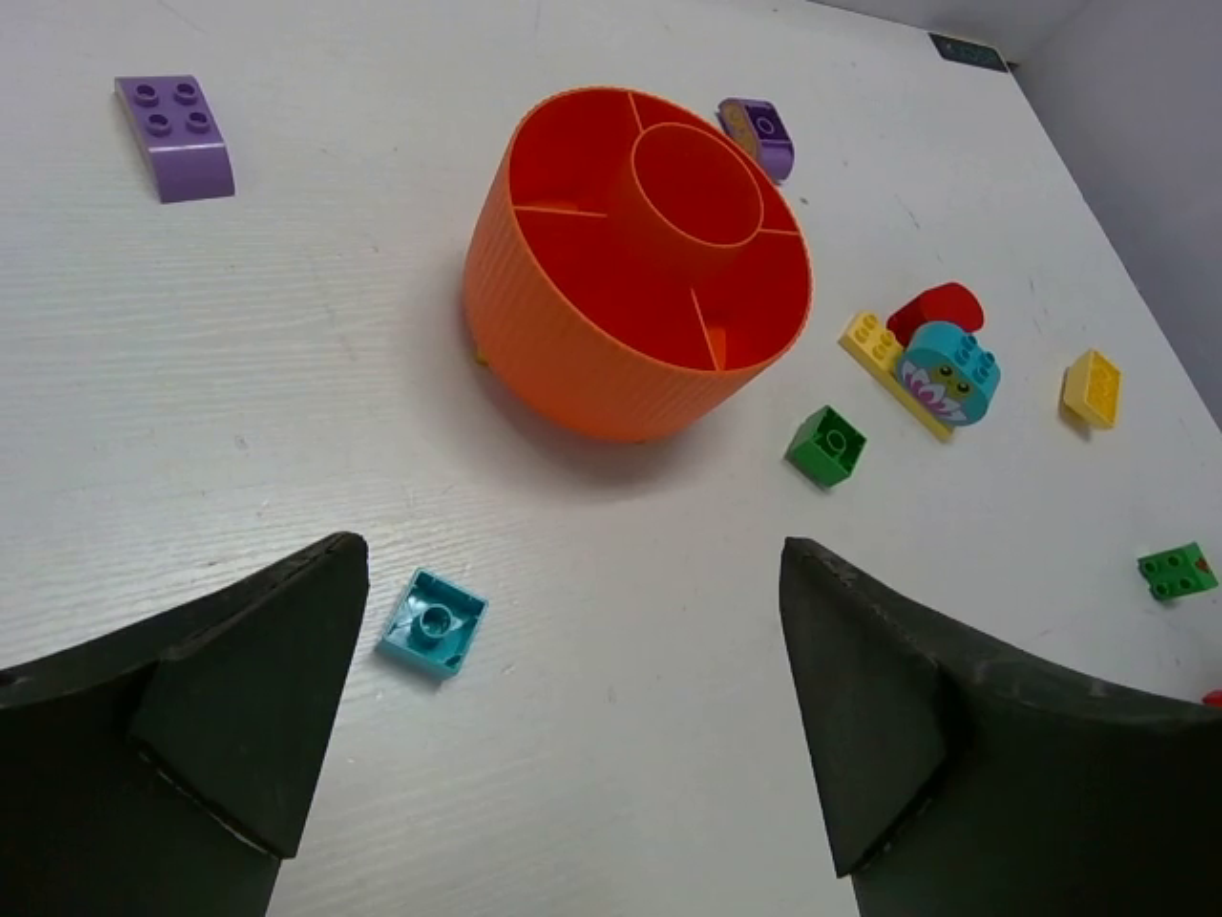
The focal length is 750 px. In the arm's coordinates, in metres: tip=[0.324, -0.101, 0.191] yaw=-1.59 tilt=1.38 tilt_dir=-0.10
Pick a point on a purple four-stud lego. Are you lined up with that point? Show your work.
Purple four-stud lego: pixel (172, 123)
Spot straight below the gripper: (395, 698)
Gap right in the image ≈ -0.134 m
Gap up in the image ≈ 0.227 m
Image right, in the arm's axes = (cos(yaw), sin(yaw)) = (cos(-1.59), sin(-1.59)) = (-0.019, -1.000)
Image up, in the arm's axes = (-sin(yaw), cos(yaw)) = (1.000, -0.019)
Move = gap right × image right + gap up × image up = -0.134 × (-0.019, -1.000) + 0.227 × (1.000, -0.019) = (0.230, 0.130) m
New position = tip + move = (0.324, -0.101) + (0.230, 0.130) = (0.554, 0.029) m
Distance to move = √(0.230² + 0.130²) = 0.264 m
Lined up (within 0.02 m)? 0.264 ≥ 0.02, so no
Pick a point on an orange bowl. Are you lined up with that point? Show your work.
Orange bowl: pixel (638, 281)
Spot straight below the gripper: (395, 698)
Gap right in the image ≈ 0.061 m
Gap up in the image ≈ 0.158 m
Image right, in the arm's axes = (cos(yaw), sin(yaw)) = (cos(-1.59), sin(-1.59)) = (-0.019, -1.000)
Image up, in the arm's axes = (-sin(yaw), cos(yaw)) = (1.000, -0.019)
Move = gap right × image right + gap up × image up = 0.061 × (-0.019, -1.000) + 0.158 × (1.000, -0.019) = (0.157, -0.064) m
New position = tip + move = (0.324, -0.101) + (0.157, -0.064) = (0.481, -0.165) m
Distance to move = √(0.157² + (-0.064)²) = 0.170 m
Lined up (within 0.02 m)? 0.170 ≥ 0.02, so no
